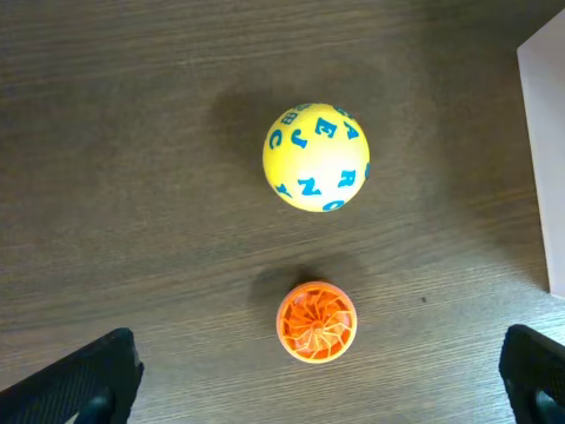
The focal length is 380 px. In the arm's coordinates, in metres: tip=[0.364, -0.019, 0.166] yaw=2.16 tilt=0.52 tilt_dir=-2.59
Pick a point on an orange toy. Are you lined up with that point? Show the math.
Orange toy: pixel (316, 322)
Where the gripper would land: (316, 280)
Gap right in the image ≈ 0.000 m
Gap up in the image ≈ -0.025 m
Image right, in the arm's axes = (cos(yaw), sin(yaw)) = (cos(2.16), sin(2.16)) = (-0.556, 0.831)
Image up, in the arm's axes = (-sin(yaw), cos(yaw)) = (-0.831, -0.556)
Move = gap right × image right + gap up × image up = 0.000 × (-0.556, 0.831) + (-0.025) × (-0.831, -0.556) = (0.021, 0.014) m
New position = tip + move = (0.364, -0.019) + (0.021, 0.014) = (0.385, -0.005) m
Length of the move = √(0.021² + 0.014²) = 0.025 m
Lined up (within 0.02 m)? 0.025 ≥ 0.02, so no
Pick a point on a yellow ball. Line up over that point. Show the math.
Yellow ball: pixel (316, 151)
Where the gripper would land: (316, 280)
Gap right in the image ≈ -0.002 m
Gap up in the image ≈ 0.075 m
Image right, in the arm's axes = (cos(yaw), sin(yaw)) = (cos(2.16), sin(2.16)) = (-0.556, 0.831)
Image up, in the arm's axes = (-sin(yaw), cos(yaw)) = (-0.831, -0.556)
Move = gap right × image right + gap up × image up = -0.002 × (-0.556, 0.831) + 0.075 × (-0.831, -0.556) = (-0.061, -0.043) m
New position = tip + move = (0.364, -0.019) + (-0.061, -0.043) = (0.303, -0.062) m
Length of the move = √((-0.061)² + (-0.043)²) = 0.075 m
Lined up already (within 0.02 m)? 0.075 ≥ 0.02, so no
